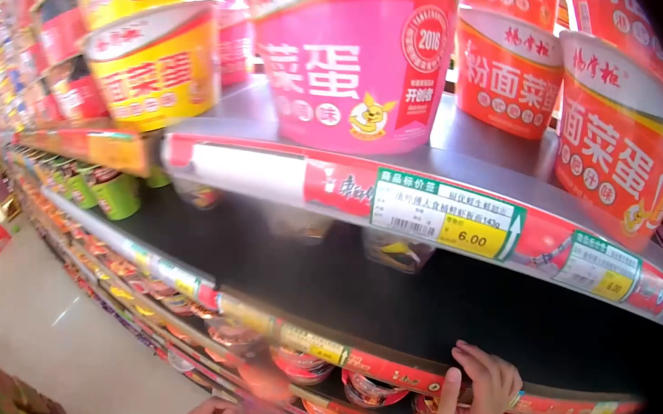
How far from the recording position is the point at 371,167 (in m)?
0.152

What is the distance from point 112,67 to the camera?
0.167 m

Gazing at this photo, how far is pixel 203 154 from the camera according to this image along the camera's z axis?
0.185 metres

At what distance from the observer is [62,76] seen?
0.209 m

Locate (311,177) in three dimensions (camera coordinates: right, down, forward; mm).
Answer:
(-11, -17, 163)

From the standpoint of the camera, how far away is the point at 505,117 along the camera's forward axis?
22.2 centimetres

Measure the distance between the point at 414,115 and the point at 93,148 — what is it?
13.82 inches

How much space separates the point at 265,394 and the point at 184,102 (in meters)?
0.670

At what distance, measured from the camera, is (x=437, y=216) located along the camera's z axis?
144 mm

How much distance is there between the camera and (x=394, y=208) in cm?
15.2

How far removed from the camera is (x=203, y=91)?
0.741ft

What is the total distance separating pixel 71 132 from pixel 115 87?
8.33 inches

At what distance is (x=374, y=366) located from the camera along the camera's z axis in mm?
280

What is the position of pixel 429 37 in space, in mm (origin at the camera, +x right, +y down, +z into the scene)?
(53, -83, 115)

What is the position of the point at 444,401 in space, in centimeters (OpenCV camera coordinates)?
(13.0, 19.4, 22.2)
